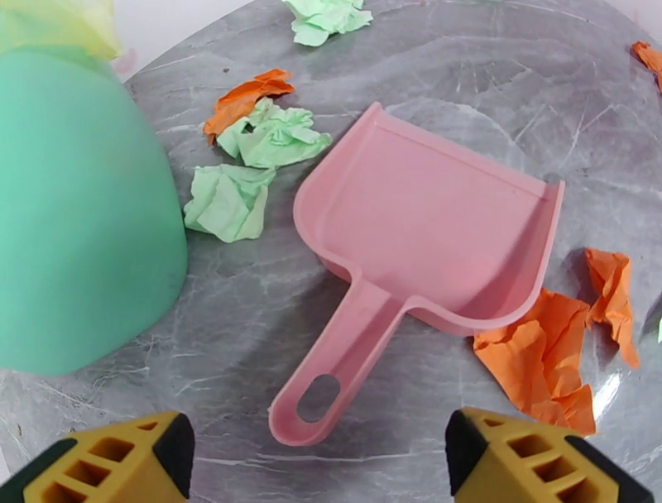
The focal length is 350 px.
### Is the pink dustpan rightward of where the gripper currently is? Format: JSON
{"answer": true}

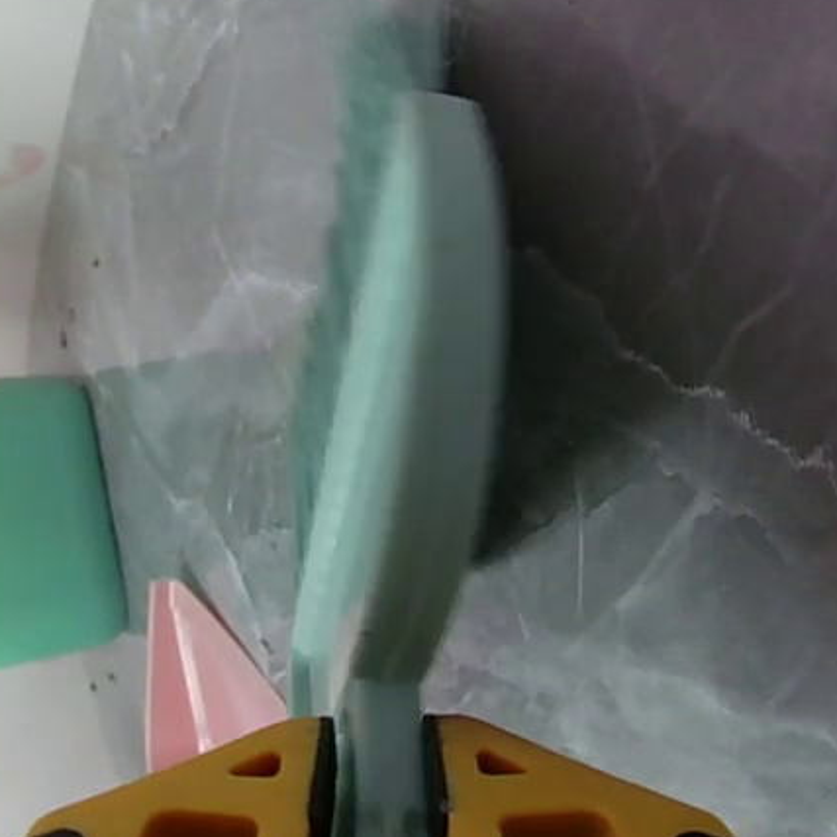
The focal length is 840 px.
### Is the pink dustpan rightward of where the gripper currently is? Format: JSON
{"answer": false}

